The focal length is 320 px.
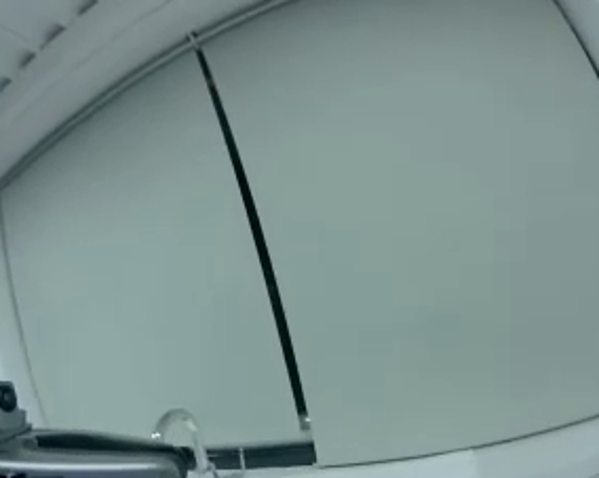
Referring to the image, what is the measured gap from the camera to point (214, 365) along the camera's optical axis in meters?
1.363

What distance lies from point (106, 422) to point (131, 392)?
0.320 meters

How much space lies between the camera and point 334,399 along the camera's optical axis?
1254 mm

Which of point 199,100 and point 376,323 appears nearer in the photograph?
point 376,323

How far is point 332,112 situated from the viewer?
1422 mm

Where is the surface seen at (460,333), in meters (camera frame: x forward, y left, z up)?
(1.231, -0.648, -0.335)

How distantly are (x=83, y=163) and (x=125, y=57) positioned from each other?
2.053ft

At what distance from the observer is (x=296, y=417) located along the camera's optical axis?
1.291m

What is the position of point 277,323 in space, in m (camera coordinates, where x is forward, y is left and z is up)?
(1.349, 0.086, -0.357)

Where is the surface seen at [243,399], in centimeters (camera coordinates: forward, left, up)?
(132.8, 23.0, -73.0)

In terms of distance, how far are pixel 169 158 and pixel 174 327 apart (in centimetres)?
83.7

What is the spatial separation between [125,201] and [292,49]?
1088 mm

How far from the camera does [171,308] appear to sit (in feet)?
4.666

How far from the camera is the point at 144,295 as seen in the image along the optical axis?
1.448 meters

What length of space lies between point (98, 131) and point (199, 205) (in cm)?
81.2

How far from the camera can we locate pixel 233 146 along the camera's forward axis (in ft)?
4.834

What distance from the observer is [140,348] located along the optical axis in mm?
1420

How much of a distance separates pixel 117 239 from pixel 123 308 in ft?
1.237

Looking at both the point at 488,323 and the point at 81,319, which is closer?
the point at 488,323

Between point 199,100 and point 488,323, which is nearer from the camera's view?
point 488,323

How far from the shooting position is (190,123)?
59.58 inches
